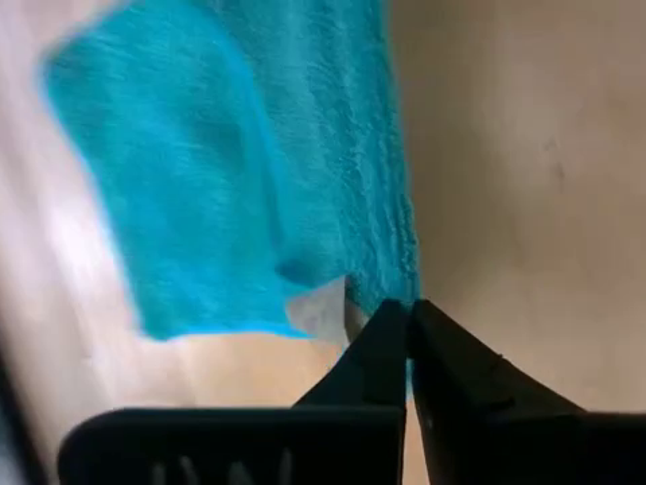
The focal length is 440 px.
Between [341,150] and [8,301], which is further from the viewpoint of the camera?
[8,301]

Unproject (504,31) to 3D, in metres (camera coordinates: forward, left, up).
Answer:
(0.115, -0.050, 0.058)

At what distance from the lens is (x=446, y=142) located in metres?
0.132

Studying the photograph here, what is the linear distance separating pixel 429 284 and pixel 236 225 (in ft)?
0.269

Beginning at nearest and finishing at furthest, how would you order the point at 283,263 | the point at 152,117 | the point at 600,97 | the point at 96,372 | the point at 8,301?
the point at 600,97 < the point at 283,263 < the point at 152,117 < the point at 96,372 < the point at 8,301

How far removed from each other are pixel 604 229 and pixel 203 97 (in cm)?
14.8

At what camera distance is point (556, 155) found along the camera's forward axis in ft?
0.378

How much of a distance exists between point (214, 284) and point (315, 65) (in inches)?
4.16

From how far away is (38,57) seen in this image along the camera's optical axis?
247 mm

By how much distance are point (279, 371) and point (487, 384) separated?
15.4 cm

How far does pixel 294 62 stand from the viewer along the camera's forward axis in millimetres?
145

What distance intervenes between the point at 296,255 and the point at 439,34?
8.9 centimetres

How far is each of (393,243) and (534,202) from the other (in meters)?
0.046

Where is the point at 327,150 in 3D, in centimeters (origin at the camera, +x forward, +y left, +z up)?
(14.7, -0.2, 3.1)

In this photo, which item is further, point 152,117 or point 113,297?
point 113,297

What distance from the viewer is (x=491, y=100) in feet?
0.399

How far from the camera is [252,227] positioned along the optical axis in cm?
17.6

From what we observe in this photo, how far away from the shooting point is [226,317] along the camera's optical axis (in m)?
0.200

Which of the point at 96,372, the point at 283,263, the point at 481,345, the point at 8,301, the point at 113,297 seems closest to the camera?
the point at 481,345

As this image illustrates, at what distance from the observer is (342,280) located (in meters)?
0.155

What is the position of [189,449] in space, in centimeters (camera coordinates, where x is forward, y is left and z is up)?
(3.6, 1.1, -1.7)

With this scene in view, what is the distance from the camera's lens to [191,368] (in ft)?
0.797
